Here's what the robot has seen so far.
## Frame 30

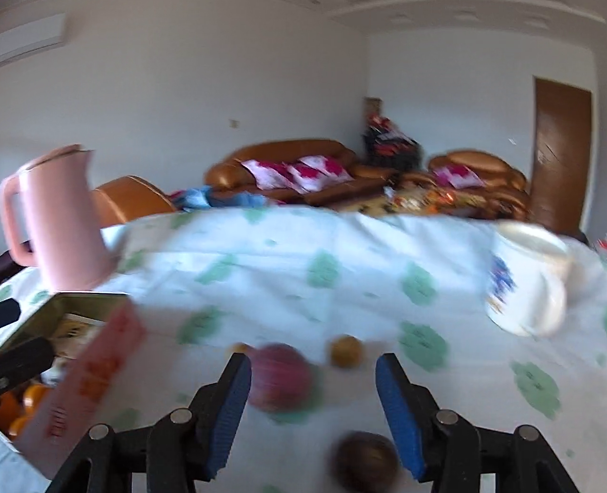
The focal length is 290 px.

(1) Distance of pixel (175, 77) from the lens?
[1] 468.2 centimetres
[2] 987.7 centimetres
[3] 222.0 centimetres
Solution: 3
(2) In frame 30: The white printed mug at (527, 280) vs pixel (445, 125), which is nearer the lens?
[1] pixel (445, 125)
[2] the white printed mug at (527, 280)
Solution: 2
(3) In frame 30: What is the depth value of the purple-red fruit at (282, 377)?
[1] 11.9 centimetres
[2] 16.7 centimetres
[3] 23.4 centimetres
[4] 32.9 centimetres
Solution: 2
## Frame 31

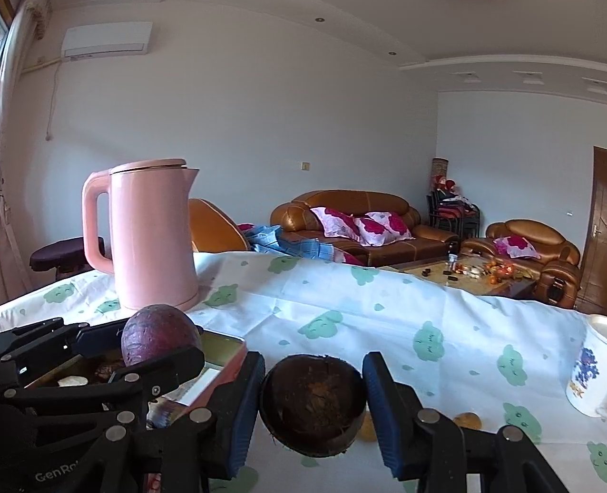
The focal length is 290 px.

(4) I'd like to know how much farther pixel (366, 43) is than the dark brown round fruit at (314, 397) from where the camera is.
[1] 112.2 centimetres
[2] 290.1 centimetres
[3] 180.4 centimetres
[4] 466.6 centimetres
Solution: 2
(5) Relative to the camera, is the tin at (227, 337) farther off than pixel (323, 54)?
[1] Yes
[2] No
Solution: 2
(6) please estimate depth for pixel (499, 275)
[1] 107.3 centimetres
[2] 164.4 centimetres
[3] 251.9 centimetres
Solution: 2
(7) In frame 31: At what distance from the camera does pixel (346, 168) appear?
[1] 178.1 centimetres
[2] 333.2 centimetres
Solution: 2
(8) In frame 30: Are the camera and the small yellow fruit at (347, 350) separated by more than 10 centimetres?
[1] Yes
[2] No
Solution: 1
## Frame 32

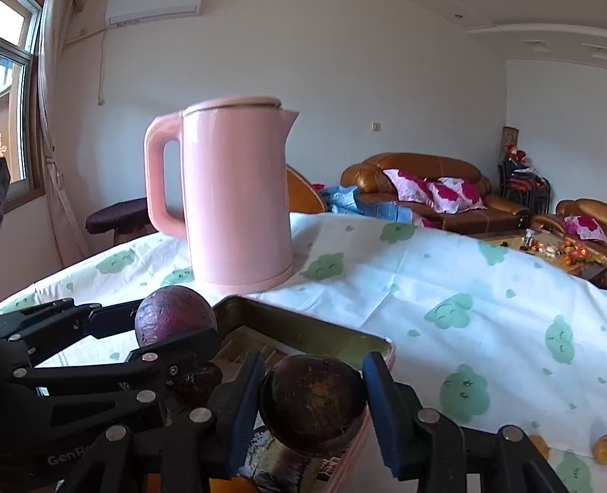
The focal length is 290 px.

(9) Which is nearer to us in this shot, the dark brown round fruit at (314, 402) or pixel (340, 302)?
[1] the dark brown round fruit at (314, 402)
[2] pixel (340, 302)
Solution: 1
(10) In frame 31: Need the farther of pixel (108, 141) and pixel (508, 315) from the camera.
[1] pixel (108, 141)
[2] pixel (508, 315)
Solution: 1
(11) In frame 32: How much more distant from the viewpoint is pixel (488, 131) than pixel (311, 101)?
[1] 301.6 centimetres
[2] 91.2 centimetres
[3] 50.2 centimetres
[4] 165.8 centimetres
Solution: 2
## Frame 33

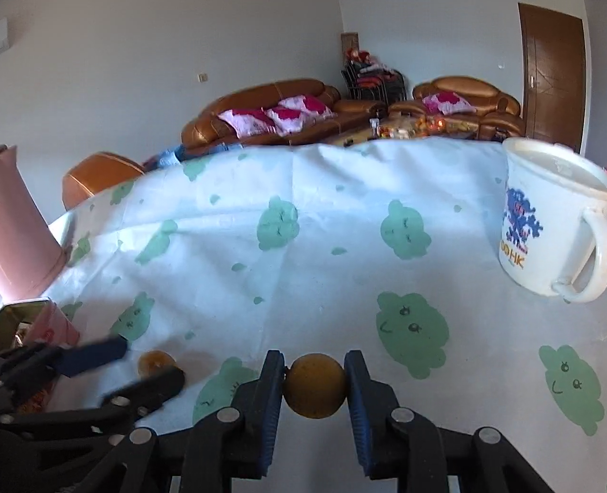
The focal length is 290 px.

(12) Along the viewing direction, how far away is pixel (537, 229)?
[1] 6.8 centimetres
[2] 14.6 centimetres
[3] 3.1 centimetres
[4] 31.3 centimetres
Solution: 2
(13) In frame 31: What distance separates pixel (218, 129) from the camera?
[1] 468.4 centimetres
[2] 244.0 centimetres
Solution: 2
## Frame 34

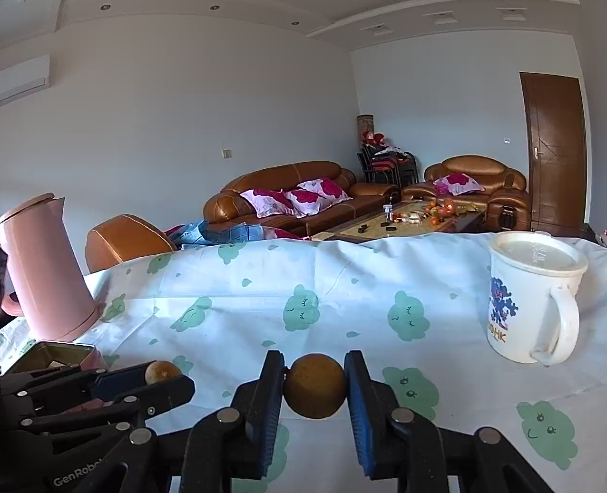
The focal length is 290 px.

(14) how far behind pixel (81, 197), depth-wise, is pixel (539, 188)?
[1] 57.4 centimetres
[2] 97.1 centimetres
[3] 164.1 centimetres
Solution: 2
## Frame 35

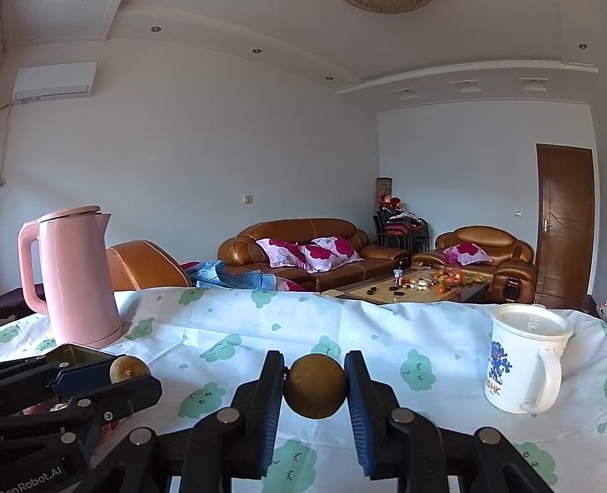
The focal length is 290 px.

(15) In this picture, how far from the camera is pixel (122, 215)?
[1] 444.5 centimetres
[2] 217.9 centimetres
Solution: 2
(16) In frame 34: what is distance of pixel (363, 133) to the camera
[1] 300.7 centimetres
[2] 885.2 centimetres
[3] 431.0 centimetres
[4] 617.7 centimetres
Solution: 3
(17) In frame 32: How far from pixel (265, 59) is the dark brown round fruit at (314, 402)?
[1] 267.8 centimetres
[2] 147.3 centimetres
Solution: 1
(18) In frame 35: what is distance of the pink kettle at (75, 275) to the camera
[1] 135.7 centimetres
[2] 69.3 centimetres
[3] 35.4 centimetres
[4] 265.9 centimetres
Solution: 3
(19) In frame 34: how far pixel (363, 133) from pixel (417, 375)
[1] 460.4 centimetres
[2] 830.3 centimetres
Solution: 1
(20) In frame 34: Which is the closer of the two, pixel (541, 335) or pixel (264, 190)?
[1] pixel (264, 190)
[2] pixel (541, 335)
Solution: 2
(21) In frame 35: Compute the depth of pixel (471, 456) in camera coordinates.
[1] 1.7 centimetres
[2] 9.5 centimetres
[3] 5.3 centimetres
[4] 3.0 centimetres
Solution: 3
